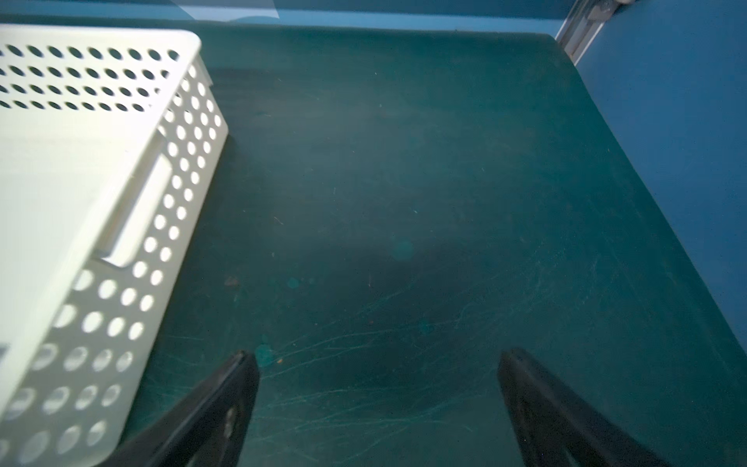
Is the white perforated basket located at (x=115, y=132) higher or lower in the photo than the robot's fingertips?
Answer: higher
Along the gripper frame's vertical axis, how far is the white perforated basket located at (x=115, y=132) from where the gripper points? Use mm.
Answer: up: 49 millimeters
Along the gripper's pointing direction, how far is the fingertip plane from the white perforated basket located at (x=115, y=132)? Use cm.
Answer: 19.5 centimeters
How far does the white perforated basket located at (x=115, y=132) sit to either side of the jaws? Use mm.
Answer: left: 248 millimeters
